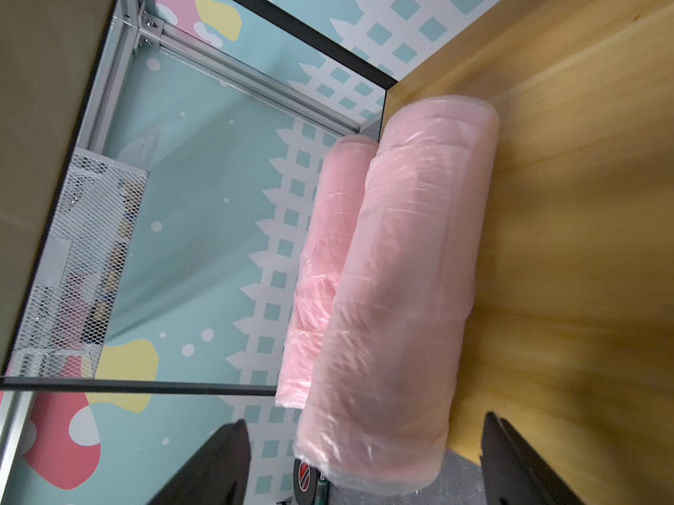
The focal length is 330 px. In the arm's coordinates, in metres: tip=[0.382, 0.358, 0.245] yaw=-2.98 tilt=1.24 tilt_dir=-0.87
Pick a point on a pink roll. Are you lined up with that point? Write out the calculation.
Pink roll: at (401, 302)
Where the gripper would land if lowered vertically: (491, 450)
Gap right in the picture ≈ -0.001 m
Gap up in the picture ≈ 0.046 m
Picture right, in the arm's axes = (cos(yaw), sin(yaw)) = (cos(-2.98), sin(-2.98)) = (-0.987, -0.161)
Picture up, in the arm's axes = (-sin(yaw), cos(yaw)) = (0.161, -0.987)
Move = gap right × picture right + gap up × picture up = -0.001 × (-0.987, -0.161) + 0.046 × (0.161, -0.987) = (0.008, -0.045) m
Goal = tip + move = (0.382, 0.358) + (0.008, -0.045) = (0.390, 0.313) m
Distance to move = √(0.008² + (-0.045)²) = 0.046 m
Lined up (within 0.02 m)? 0.046 ≥ 0.02, so no
